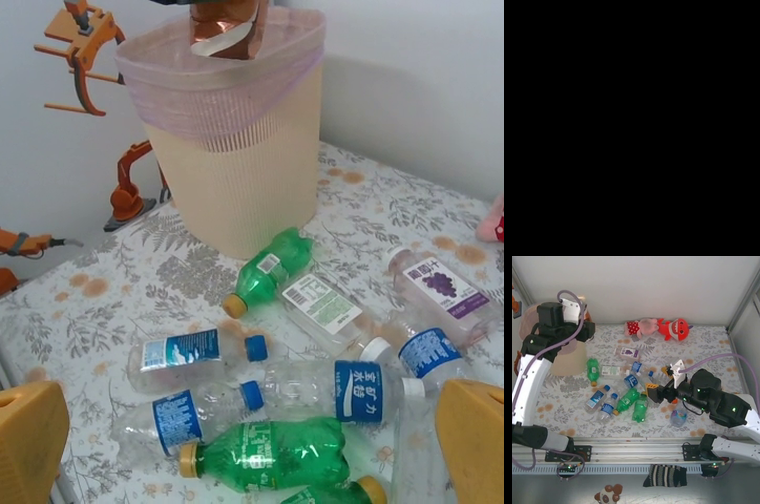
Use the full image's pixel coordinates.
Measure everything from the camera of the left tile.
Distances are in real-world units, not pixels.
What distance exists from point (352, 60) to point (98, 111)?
485 mm

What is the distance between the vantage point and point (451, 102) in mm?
682

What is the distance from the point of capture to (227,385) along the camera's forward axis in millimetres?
453

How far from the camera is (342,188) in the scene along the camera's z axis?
0.761 meters

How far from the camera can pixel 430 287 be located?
514 millimetres

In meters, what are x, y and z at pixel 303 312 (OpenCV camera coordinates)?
(0.064, 0.075, 0.512)

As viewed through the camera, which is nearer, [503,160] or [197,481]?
[197,481]

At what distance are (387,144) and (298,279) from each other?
40.9 centimetres

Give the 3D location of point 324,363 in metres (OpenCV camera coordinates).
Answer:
(0.078, 0.120, 0.442)

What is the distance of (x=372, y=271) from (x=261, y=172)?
0.729 ft

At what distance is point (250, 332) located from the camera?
0.552 m

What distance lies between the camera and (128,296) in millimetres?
632

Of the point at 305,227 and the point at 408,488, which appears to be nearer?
the point at 408,488

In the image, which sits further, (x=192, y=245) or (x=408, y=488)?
(x=192, y=245)

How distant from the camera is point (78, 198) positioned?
764 mm

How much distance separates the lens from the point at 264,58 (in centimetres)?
43.2

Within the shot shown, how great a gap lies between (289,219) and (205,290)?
6.50 inches
